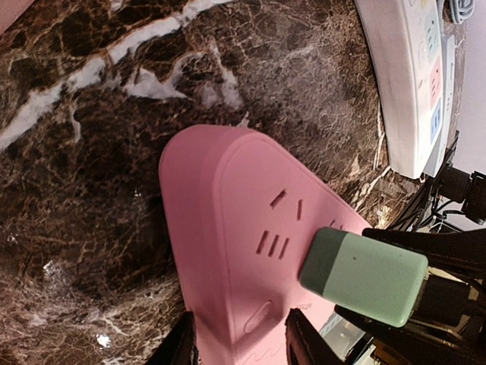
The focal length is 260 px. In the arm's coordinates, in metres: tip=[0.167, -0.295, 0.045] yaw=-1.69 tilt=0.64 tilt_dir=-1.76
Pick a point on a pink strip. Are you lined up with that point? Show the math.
Pink strip: at (228, 206)
Going straight down, the gripper lands at: (242, 321)
Error right in the picture ~ -0.004 m
Error up in the picture ~ 0.055 m
Picture right, in the arm's axes = (cos(yaw), sin(yaw)) = (cos(-1.69), sin(-1.69)) = (-0.119, -0.993)
Picture up, in the arm's axes = (-sin(yaw), cos(yaw)) = (0.993, -0.119)
Move = error right * picture right + error up * picture up = -0.004 * (-0.119, -0.993) + 0.055 * (0.993, -0.119) = (0.055, -0.003) m
New position = tip + move = (0.167, -0.295) + (0.055, -0.003) = (0.222, -0.298) m
Distance to move = sqrt(0.055**2 + (-0.003)**2) = 0.055 m
Lined up (within 0.02 m)? 0.055 >= 0.02, so no
